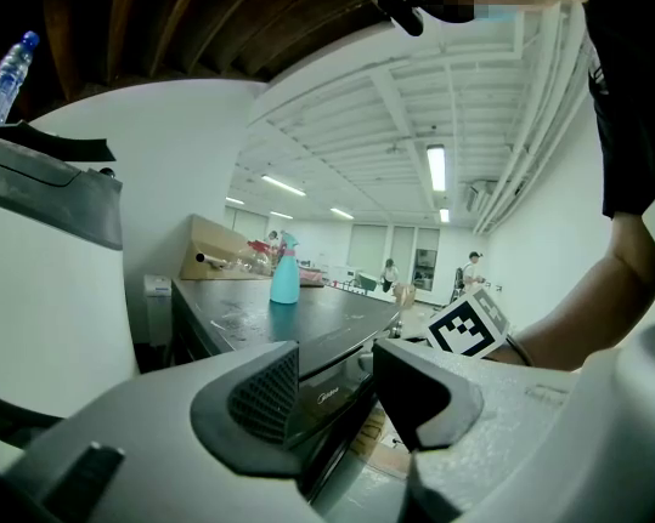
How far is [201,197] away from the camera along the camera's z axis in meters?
1.32

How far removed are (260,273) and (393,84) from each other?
6.390ft

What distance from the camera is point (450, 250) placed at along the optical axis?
14.059 ft

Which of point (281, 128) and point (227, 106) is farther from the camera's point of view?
point (281, 128)

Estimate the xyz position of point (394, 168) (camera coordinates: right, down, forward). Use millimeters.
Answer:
(1139, -1610, 2791)

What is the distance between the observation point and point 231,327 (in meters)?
0.31

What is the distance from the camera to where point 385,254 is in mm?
4691

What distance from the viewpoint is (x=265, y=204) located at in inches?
191.25

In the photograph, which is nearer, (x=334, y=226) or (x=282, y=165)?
(x=282, y=165)

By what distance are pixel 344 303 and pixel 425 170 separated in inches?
111.15

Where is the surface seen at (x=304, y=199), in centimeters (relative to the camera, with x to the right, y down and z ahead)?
(-61.9, -161.9, 462.9)

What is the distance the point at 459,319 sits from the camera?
0.536 ft

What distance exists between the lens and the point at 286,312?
434mm

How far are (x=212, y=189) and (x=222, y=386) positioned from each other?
1773 mm

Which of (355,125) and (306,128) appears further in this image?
(306,128)

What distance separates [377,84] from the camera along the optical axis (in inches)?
43.16

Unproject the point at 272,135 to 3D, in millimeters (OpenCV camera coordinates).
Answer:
(-863, -1906, 2387)

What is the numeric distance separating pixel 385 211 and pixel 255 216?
3739 mm

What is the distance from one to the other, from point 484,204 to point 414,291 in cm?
278.9

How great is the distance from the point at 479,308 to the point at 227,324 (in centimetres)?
37.9

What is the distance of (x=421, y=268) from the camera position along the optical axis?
4.56m

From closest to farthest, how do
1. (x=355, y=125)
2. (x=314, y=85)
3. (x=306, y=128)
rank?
(x=314, y=85)
(x=355, y=125)
(x=306, y=128)

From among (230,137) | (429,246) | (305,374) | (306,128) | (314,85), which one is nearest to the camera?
(305,374)
